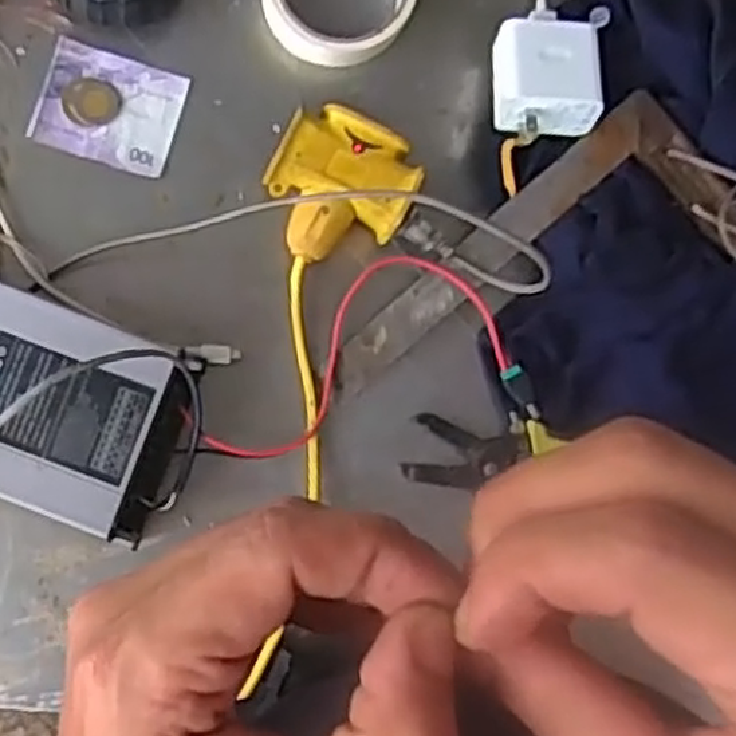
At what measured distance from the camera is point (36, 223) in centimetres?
56.2

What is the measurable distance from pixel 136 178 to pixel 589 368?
0.285 metres

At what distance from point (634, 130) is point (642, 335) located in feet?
0.394

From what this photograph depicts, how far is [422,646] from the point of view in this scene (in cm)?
20.0

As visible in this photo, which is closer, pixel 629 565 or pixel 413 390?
pixel 629 565

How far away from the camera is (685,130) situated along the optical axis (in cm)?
61.5

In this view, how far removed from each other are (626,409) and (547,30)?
22.0 centimetres

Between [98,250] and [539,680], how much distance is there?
1.408 feet

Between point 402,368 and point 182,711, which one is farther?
point 402,368

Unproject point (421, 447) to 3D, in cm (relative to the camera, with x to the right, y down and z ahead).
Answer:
(2.8, 4.6, 59.4)

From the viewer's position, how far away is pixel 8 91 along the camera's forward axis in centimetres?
56.9

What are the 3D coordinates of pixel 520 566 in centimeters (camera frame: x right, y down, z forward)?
(2.7, 3.6, 19.1)

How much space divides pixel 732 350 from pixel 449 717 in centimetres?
45.3

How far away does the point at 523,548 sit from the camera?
0.191 metres

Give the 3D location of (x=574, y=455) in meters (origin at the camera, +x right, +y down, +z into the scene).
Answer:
(0.038, 0.017, 0.204)

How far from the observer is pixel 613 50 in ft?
2.066

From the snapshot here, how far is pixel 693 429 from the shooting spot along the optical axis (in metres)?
0.603

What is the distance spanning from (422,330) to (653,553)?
42.2cm

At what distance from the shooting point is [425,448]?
59.4 centimetres

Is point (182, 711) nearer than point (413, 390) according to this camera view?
Yes

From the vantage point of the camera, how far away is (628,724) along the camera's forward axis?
0.206 meters
